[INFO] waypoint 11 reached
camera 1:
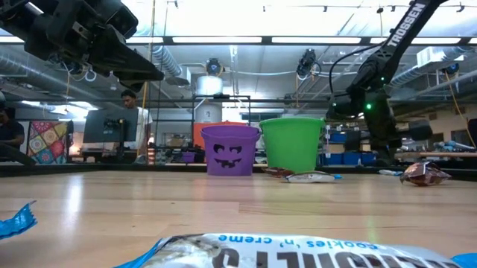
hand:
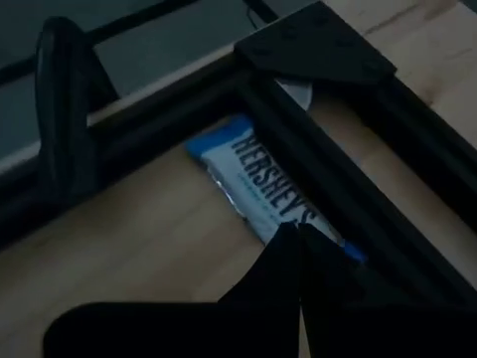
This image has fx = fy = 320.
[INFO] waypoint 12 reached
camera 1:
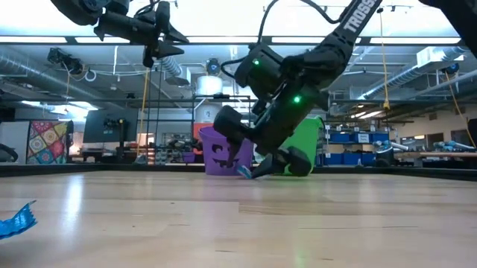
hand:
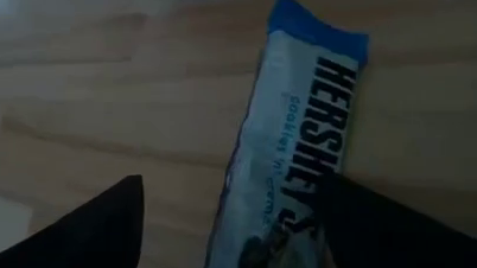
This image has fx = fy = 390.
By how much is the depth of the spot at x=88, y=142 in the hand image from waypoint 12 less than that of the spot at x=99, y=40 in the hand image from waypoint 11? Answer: 1.164 metres.
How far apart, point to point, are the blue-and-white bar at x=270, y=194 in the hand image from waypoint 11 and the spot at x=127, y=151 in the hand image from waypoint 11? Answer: About 0.065 metres.
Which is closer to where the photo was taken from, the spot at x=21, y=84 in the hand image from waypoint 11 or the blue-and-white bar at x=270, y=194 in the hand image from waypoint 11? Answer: The blue-and-white bar at x=270, y=194 in the hand image from waypoint 11.
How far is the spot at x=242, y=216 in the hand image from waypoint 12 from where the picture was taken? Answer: About 0.100 metres.
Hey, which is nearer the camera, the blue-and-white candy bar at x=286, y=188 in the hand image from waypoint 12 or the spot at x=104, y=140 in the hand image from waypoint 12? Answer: The blue-and-white candy bar at x=286, y=188 in the hand image from waypoint 12.
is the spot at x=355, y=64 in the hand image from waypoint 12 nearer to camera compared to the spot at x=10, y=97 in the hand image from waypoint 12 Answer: Yes.
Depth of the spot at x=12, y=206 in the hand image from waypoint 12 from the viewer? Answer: About 0.154 metres.
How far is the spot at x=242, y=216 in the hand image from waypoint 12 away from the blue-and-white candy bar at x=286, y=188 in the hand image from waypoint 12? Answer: About 0.013 metres.
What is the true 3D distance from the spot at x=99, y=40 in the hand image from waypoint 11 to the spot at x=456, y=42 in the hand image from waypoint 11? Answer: About 1.383 metres.
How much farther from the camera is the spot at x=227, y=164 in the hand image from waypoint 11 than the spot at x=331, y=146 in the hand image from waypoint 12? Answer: 0.041 metres.
